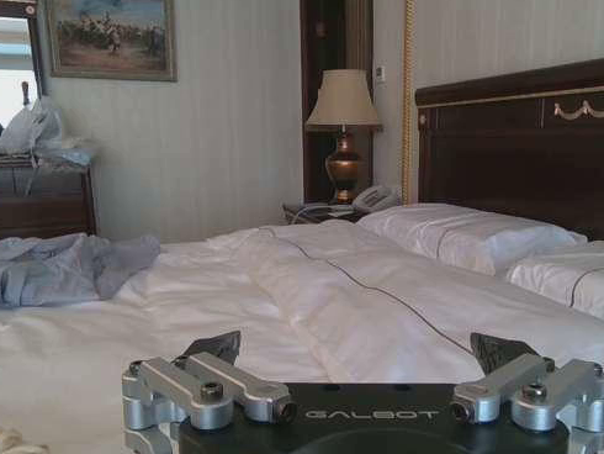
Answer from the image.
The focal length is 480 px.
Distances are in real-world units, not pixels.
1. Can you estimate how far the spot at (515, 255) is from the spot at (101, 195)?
296.4 cm
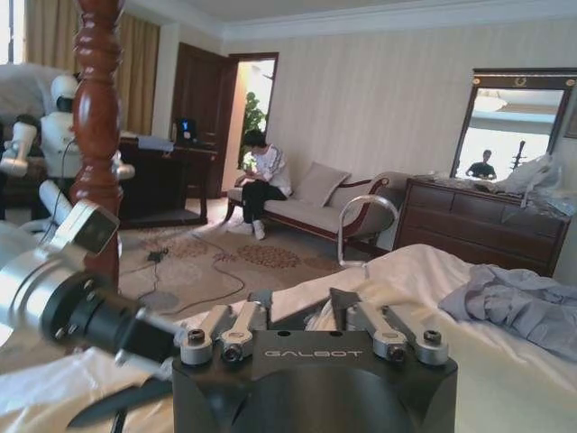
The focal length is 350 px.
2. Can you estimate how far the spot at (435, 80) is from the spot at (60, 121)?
309.8 cm
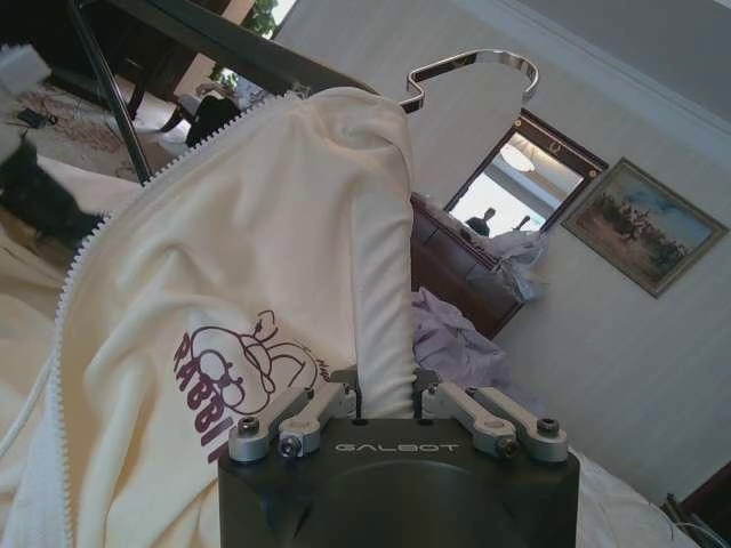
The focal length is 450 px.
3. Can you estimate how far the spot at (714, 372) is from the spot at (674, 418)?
38.7 cm
